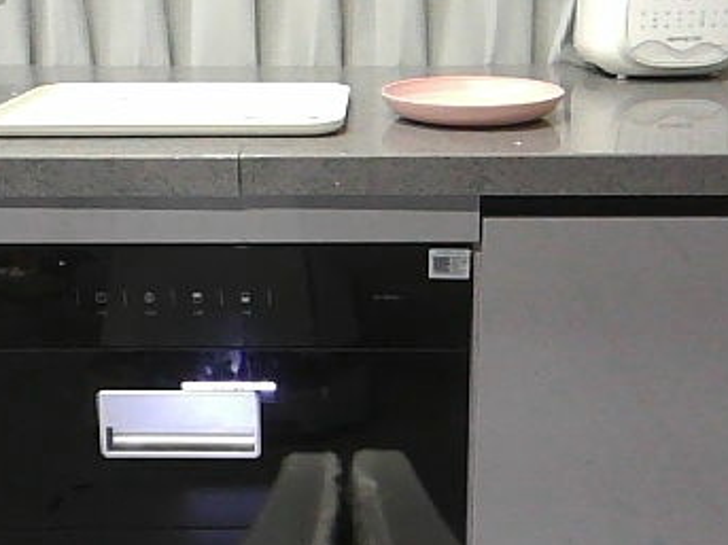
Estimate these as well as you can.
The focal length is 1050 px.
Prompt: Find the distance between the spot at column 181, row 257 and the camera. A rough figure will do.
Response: 40 in

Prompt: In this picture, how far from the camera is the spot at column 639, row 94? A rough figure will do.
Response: 50 in

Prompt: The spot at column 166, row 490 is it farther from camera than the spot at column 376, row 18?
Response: no

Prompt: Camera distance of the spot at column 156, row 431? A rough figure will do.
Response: 42 in

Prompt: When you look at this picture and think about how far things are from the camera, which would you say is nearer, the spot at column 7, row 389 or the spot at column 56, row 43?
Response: the spot at column 7, row 389

